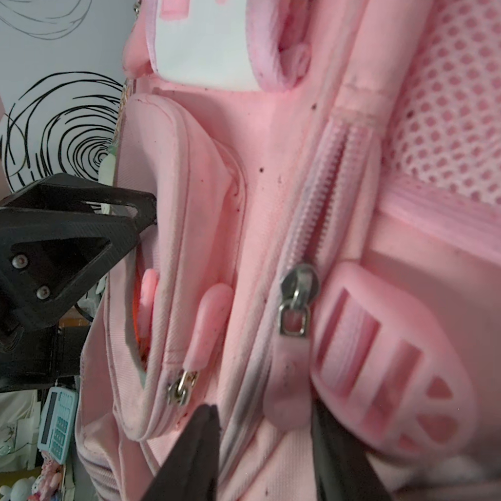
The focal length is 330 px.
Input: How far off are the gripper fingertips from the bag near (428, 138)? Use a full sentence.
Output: The bag near (428, 138) is located 3.2 inches from the end effector's fingertips.
